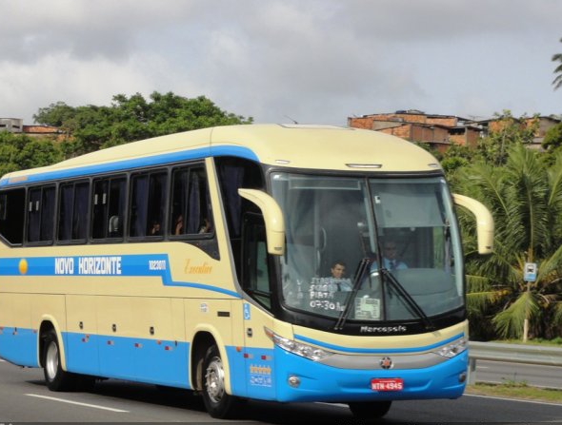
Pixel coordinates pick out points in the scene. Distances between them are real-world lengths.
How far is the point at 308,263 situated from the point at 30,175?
31.3 ft

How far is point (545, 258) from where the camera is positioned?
128ft

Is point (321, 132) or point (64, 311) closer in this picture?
point (321, 132)

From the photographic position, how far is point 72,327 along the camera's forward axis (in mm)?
18998

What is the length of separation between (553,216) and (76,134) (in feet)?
130

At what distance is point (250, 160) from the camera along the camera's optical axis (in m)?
13.8

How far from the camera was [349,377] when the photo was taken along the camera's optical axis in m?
12.8

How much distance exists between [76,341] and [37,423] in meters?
5.05

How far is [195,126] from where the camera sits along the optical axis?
70954 mm

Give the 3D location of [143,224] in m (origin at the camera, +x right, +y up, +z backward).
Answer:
(-1.93, -0.17, -16.56)

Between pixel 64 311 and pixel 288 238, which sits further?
pixel 64 311

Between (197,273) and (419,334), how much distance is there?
10.6ft

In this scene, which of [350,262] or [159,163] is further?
[159,163]

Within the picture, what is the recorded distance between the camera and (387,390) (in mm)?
12908

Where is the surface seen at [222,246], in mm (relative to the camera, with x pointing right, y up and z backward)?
(-706, -413, -14242)

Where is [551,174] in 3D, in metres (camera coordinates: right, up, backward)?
(9.12, 1.28, -39.78)

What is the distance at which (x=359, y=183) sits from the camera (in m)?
13.5

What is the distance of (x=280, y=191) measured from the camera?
1327cm

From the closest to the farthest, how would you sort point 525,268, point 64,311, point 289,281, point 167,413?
point 289,281, point 167,413, point 64,311, point 525,268

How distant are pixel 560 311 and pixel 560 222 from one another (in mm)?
3344

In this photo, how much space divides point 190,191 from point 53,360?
5.87 metres

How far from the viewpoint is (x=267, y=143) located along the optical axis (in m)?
13.8

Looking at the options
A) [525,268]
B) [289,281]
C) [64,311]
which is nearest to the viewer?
[289,281]
